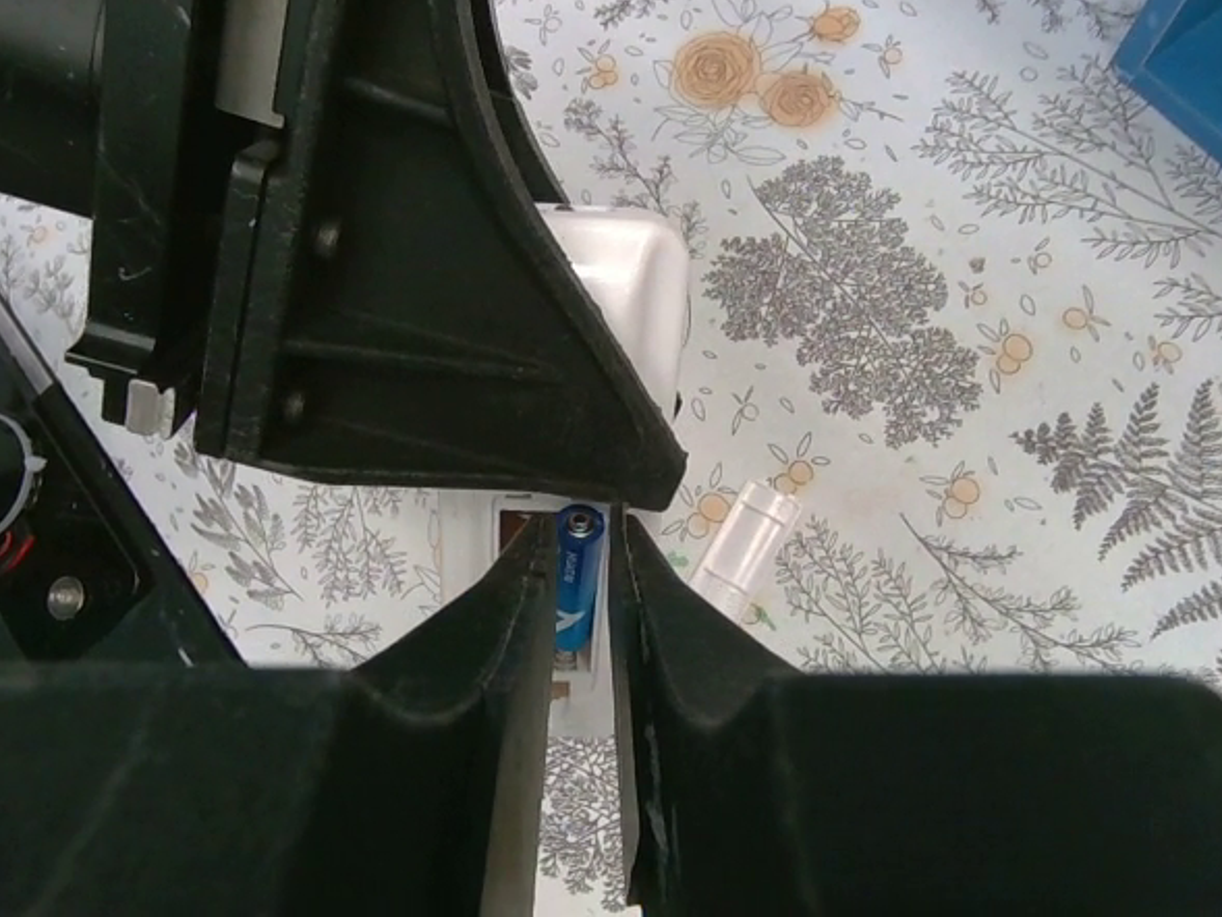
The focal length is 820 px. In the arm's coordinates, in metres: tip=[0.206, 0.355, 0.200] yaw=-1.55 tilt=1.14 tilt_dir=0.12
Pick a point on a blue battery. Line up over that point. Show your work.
Blue battery: at (577, 521)
Going straight down, the gripper lands at: (694, 590)
Error right in the picture ~ -0.005 m
Error up in the picture ~ 0.005 m
Picture right, in the arm's axes = (cos(yaw), sin(yaw)) = (cos(-1.55), sin(-1.55)) = (0.021, -1.000)
Picture up, in the arm's axes = (-sin(yaw), cos(yaw)) = (1.000, 0.021)
Move = error right * picture right + error up * picture up = -0.005 * (0.021, -1.000) + 0.005 * (1.000, 0.021) = (0.005, 0.005) m
Target = tip + move = (0.206, 0.355) + (0.005, 0.005) = (0.211, 0.360) m
Distance to move = sqrt(0.005**2 + 0.005**2) = 0.007 m
Lined up before the move (within 0.02 m)? 0.007 < 0.02, so yes
